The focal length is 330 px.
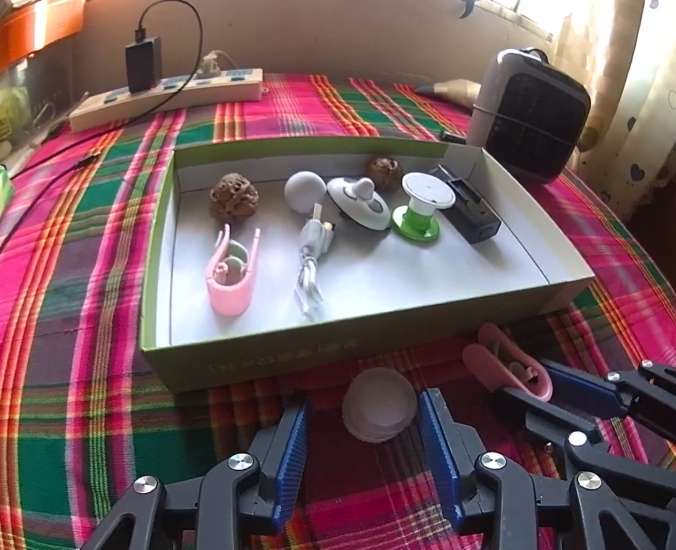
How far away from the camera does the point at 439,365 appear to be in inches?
5.80

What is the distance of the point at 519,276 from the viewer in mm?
199

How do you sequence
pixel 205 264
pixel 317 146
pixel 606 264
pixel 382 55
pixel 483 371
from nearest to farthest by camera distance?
pixel 483 371, pixel 205 264, pixel 317 146, pixel 606 264, pixel 382 55

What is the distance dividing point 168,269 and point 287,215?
8.0 centimetres

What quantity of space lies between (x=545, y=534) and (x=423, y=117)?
0.44 meters

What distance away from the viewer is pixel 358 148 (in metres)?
0.22

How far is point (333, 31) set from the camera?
17.89 inches

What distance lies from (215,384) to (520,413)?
131 millimetres

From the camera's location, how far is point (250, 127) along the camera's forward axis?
286 millimetres

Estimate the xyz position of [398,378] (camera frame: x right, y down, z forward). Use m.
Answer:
(0.023, 0.040, 0.122)

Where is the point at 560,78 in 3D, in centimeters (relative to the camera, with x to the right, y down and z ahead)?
(20.2, -19.7, 22.0)

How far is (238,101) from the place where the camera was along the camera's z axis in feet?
1.11

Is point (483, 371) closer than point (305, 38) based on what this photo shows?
Yes

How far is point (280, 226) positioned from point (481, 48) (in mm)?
598

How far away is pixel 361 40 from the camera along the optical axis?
1.552 feet

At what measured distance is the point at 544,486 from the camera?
0.196ft

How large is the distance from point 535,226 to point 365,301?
0.14 m

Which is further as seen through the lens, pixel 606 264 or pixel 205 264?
pixel 606 264

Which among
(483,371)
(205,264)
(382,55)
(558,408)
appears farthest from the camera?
(382,55)

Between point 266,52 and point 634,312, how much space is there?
617 millimetres

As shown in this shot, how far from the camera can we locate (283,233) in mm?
190

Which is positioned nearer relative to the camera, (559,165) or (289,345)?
(289,345)

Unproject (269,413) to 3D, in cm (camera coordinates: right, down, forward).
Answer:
(-2.9, 5.5, 12.3)
